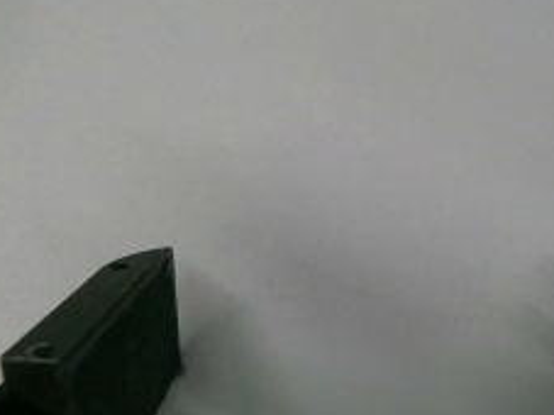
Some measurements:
[request] quick q: pixel column 530, row 225 farther from cam than pixel column 342, row 15?
[reply] no
[request] Give me the difference in range between pixel column 318, row 196 and pixel column 169, row 367, the first being farther. (in cm) Leave out the unit.
[reply] 2.7
[request] What distance is there between pixel column 528, row 281 and pixel column 181, row 216? (in cm) Leave out the unit.
[reply] 7.7
[request] In the actual world, pixel column 530, row 225 is how far from pixel column 342, row 15? (in cm) Leave out the unit.
[reply] 8.0
